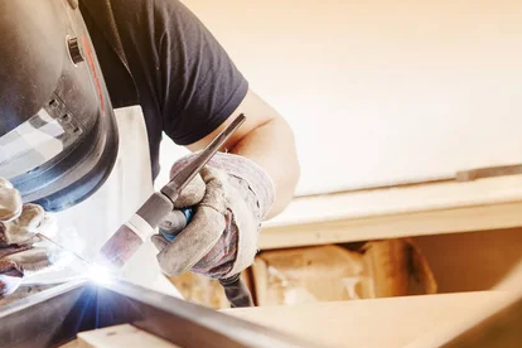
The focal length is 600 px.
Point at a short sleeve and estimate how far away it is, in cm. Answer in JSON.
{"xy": [192, 73], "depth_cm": 112.3}
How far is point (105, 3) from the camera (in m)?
1.091
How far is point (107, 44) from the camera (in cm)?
112.4
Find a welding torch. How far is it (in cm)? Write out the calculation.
Position in the image: (169, 214)
Edges: (119, 267), (237, 116)
Apparent span = √((237 − 119)² + (267 − 116)²) = 192 px
Physical span ≈ 20.2 cm
Distance = focal length × physical span / apparent span = 600 × 20.2 / 192 = 63.1 cm
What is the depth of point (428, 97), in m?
1.382
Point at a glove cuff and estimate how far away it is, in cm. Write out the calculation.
Position in the image: (242, 175)
Edges: (191, 154), (274, 196)
Apparent span = √((274 − 191)² + (196 − 154)²) = 93 px
Physical span ≈ 13.3 cm
Distance = focal length × physical span / apparent span = 600 × 13.3 / 93 = 85.8 cm
